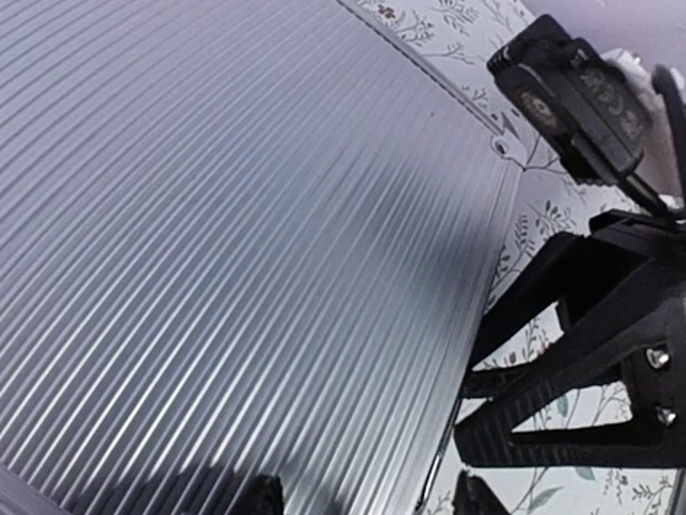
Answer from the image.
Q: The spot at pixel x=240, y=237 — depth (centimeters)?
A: roughly 12.0 centimeters
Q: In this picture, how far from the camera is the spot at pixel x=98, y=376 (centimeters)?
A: roughly 9.1 centimeters
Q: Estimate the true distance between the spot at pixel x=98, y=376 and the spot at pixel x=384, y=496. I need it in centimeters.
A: roughly 7.2 centimeters
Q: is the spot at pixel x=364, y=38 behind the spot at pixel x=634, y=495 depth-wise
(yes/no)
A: no
